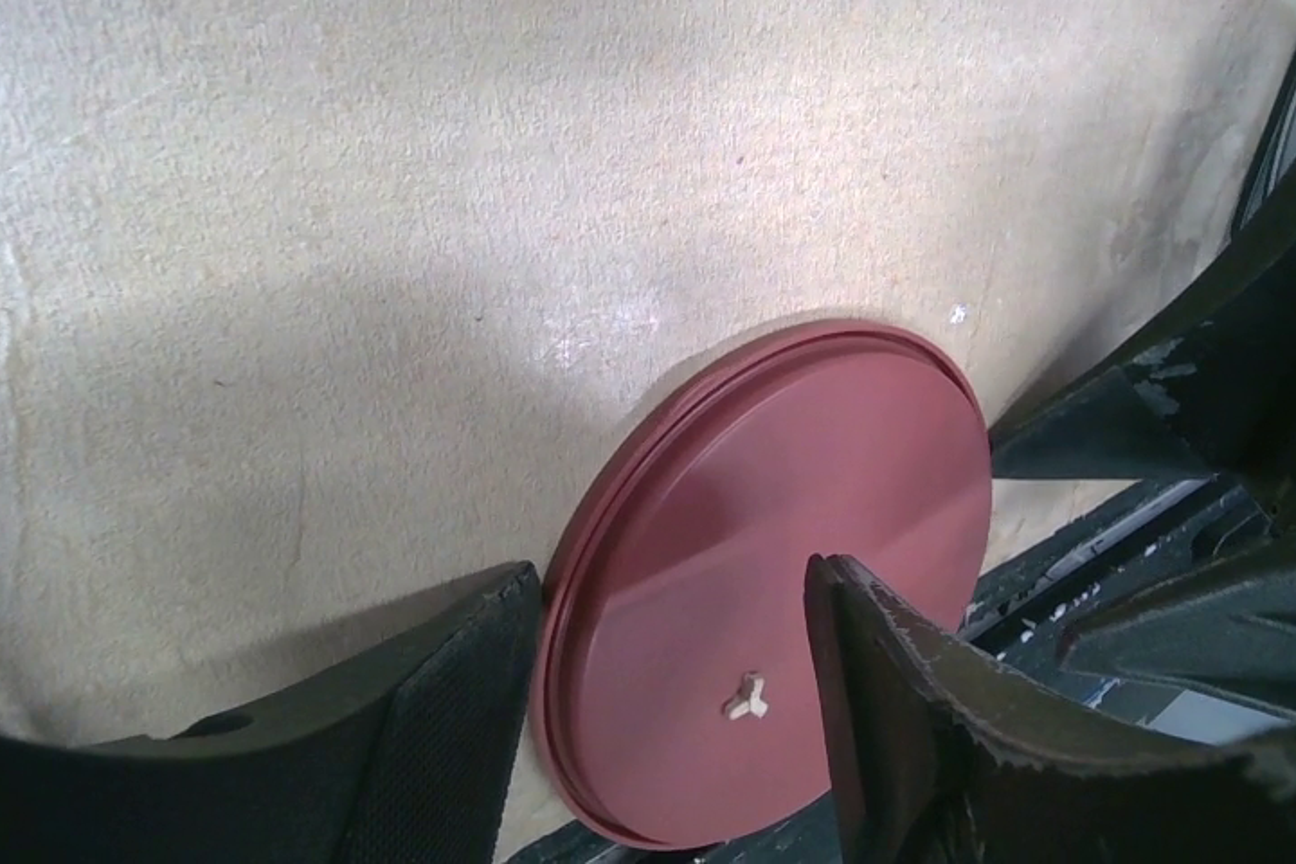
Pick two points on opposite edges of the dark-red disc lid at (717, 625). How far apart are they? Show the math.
Actual size ≈ 13.7 cm
Endpoints: (572, 808), (936, 350)
Size in the image = √((936 − 572)² + (808 − 350)²) = 585 px
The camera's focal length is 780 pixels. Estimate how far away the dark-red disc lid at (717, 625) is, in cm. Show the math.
Distance = focal length × actual size ÷ size in the image = 780 × 13.7 ÷ 585 = 18.3 cm
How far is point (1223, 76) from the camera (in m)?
0.246
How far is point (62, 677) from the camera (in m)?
0.110
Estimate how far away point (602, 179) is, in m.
0.133
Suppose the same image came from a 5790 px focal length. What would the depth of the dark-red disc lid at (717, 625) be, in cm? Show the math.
Distance = focal length × actual size ÷ size in the image = 5790 × 13.7 ÷ 585 = 135.6 cm
